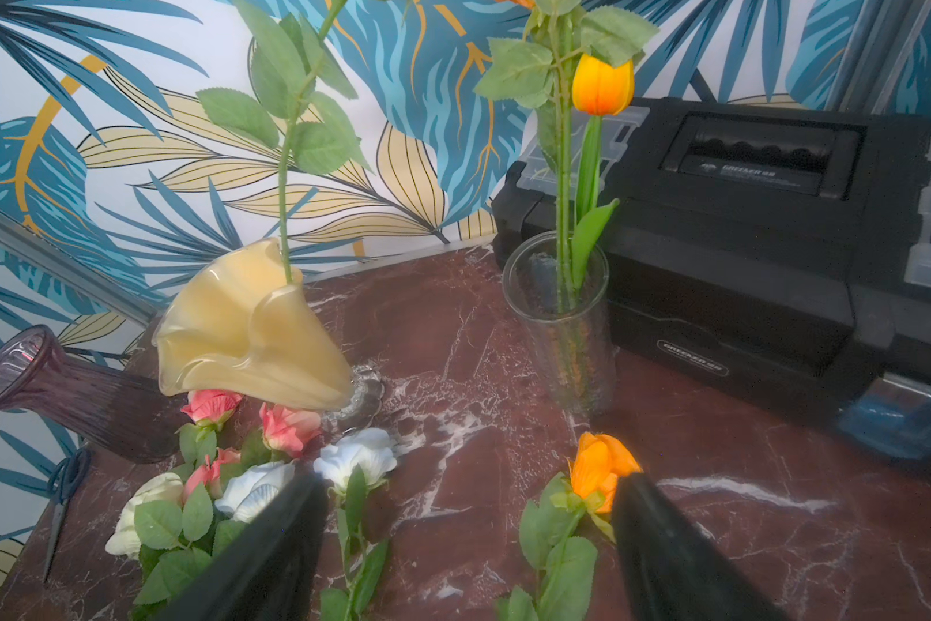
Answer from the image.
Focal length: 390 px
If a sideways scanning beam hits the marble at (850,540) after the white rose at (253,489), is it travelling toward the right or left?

Right

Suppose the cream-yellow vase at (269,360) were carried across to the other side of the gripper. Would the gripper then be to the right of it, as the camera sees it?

No

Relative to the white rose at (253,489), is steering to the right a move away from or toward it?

Away from

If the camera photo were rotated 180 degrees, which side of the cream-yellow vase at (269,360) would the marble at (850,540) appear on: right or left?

Left

